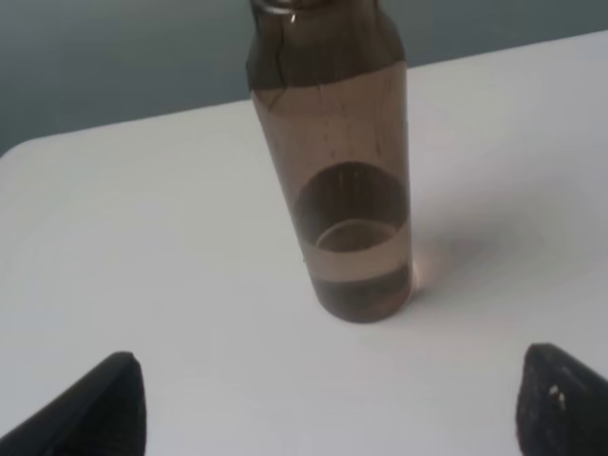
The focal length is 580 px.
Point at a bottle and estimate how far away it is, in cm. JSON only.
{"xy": [326, 66], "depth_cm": 21.7}
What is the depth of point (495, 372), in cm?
30.0
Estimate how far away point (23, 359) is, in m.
0.359
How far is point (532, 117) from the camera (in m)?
0.426
